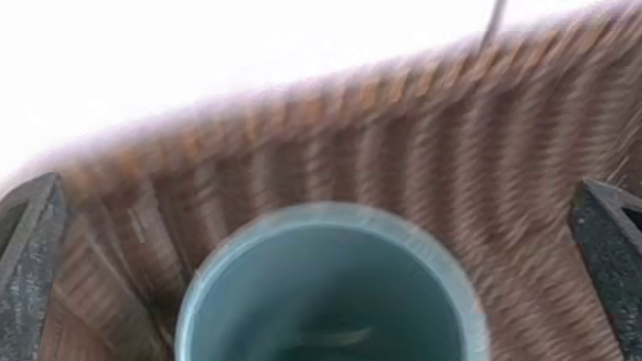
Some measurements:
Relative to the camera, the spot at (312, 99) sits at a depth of 24.2 centimetres.
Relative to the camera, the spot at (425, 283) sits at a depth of 19.5 centimetres.
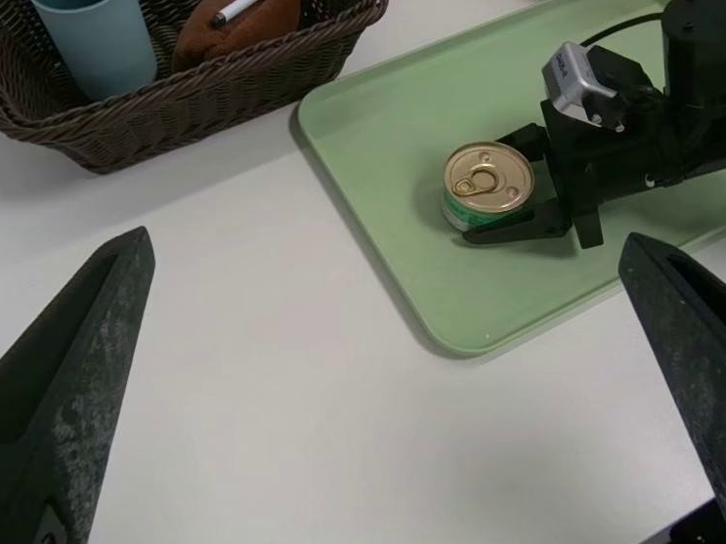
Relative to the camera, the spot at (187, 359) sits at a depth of 43.3 centimetres.
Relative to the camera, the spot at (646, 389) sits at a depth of 42.8 centimetres.
